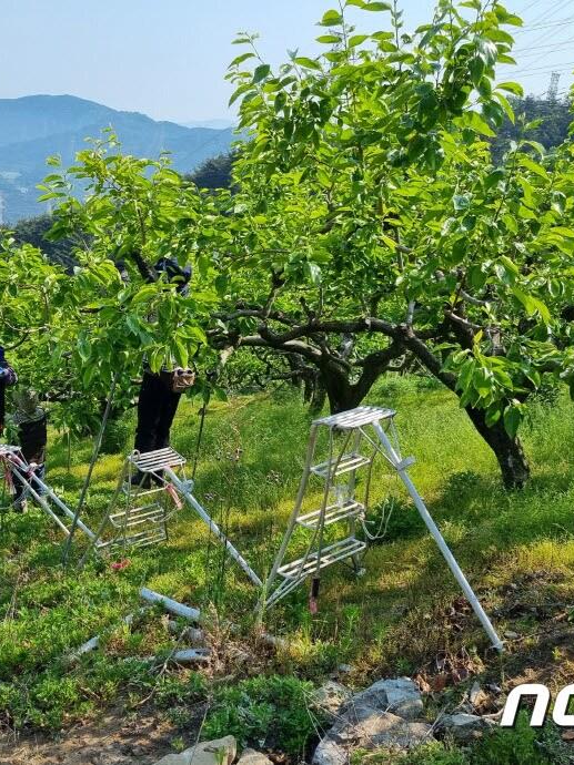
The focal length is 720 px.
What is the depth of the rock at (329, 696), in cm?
435.4
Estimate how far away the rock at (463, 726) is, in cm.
388.7
